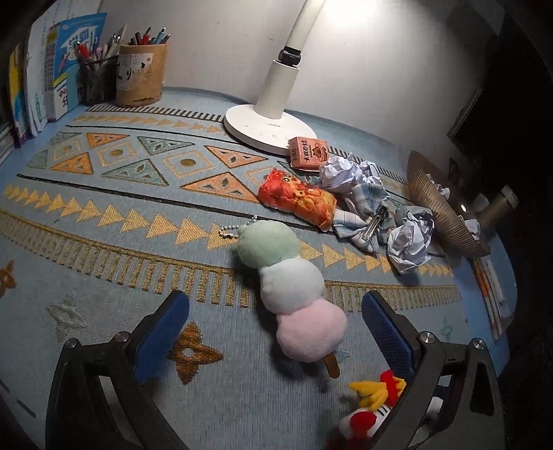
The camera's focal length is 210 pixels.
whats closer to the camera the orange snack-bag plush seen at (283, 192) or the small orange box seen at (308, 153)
the orange snack-bag plush
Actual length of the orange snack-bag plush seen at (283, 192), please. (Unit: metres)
0.08 m
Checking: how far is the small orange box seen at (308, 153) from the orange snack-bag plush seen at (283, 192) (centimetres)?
9 cm
